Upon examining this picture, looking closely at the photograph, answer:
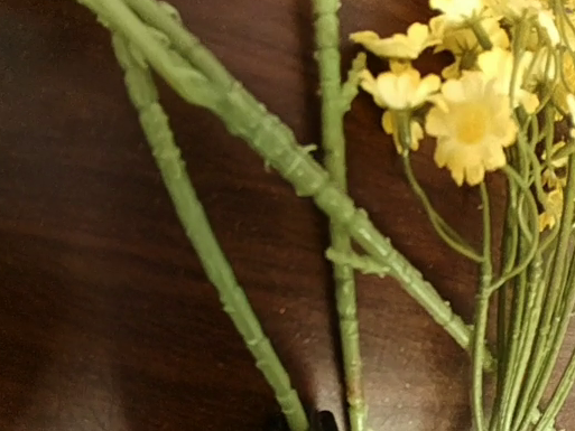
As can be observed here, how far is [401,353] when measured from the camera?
100mm

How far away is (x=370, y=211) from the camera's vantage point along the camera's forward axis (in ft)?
0.315

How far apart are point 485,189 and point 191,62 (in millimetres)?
90

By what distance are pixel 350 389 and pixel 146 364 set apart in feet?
0.179

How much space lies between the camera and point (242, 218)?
0.291 ft

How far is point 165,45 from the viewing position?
0.075 meters

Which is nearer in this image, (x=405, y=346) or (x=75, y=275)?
(x=75, y=275)

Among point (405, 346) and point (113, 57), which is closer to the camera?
point (113, 57)

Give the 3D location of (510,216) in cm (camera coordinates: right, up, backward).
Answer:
(6.0, 0.0, -9.0)

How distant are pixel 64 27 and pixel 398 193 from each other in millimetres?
98

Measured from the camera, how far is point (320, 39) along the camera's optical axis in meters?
0.087

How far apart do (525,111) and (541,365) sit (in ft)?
0.252

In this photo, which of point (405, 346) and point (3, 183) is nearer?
point (3, 183)

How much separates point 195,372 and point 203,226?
3.7 centimetres

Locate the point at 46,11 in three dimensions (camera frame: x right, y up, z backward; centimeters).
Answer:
(-6.2, 5.3, -7.5)

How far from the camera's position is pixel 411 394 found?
102mm

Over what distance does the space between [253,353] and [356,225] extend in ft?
0.132

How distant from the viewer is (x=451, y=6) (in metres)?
0.077

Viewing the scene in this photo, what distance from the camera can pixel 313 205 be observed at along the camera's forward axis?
9.3 cm

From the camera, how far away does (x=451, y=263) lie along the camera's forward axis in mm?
103

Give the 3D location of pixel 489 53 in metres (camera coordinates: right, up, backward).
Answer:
(0.047, 0.039, -0.074)
